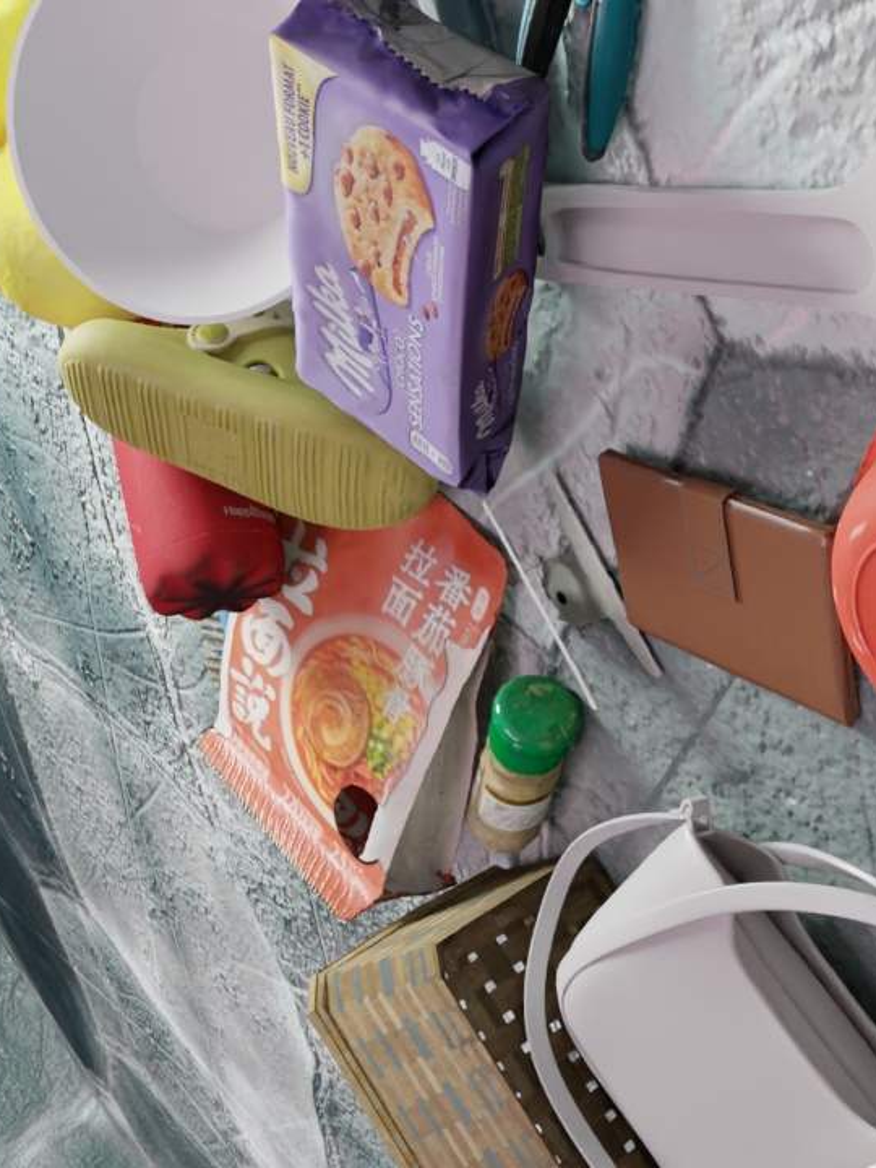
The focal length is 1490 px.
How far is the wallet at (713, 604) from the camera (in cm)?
56.9
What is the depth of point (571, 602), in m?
0.625
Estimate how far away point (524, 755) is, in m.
0.711
